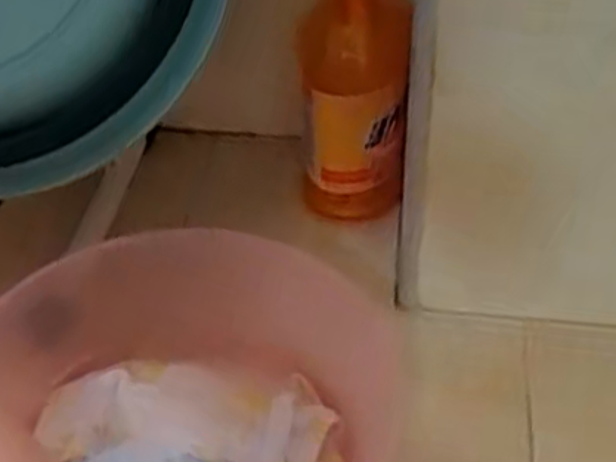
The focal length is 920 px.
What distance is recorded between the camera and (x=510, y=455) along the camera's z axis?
2.134ft

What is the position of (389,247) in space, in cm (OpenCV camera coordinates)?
(7.1, 1.4, 81.0)

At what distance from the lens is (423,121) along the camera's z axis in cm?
67.6

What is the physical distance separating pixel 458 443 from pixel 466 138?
221 mm

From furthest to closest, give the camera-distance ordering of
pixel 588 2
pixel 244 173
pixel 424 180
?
pixel 244 173 > pixel 424 180 > pixel 588 2

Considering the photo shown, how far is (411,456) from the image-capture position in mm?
647

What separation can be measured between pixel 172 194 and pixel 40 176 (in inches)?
11.43

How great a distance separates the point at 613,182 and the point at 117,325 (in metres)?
0.393

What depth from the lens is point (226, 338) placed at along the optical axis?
681 mm

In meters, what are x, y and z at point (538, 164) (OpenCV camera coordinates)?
(0.175, -0.051, 0.711)

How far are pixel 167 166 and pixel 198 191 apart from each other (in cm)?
5.7

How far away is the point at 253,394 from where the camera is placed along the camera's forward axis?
64.0 centimetres

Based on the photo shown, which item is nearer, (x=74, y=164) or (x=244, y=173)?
(x=74, y=164)

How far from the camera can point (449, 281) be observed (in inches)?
31.97

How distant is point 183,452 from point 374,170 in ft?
1.006

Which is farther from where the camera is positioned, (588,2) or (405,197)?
(405,197)

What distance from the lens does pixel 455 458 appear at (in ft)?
2.131

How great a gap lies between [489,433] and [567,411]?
64 mm

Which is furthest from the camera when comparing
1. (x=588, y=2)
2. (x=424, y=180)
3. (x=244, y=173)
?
(x=244, y=173)

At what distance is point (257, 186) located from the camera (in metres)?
0.878

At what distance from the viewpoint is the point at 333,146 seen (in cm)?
78.9

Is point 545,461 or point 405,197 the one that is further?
point 405,197

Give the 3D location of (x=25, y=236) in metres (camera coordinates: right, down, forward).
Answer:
(-0.265, 0.006, 0.848)
